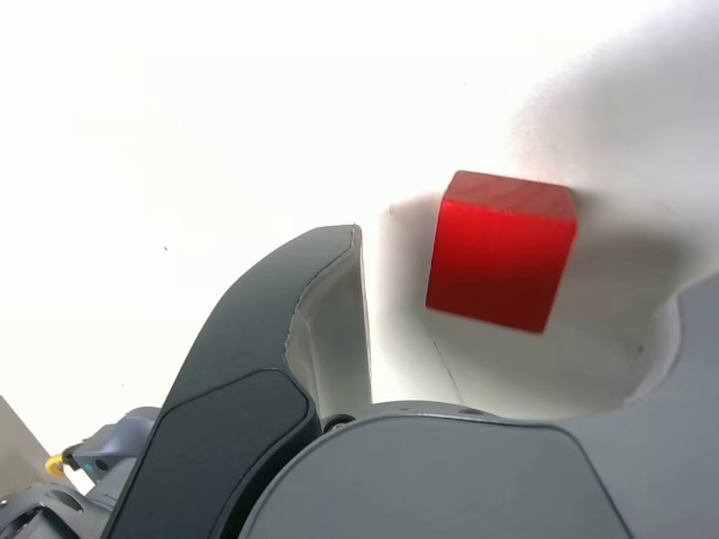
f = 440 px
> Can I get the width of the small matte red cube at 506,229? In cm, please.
3.8 cm.
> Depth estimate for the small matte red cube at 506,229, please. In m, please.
0.130 m.
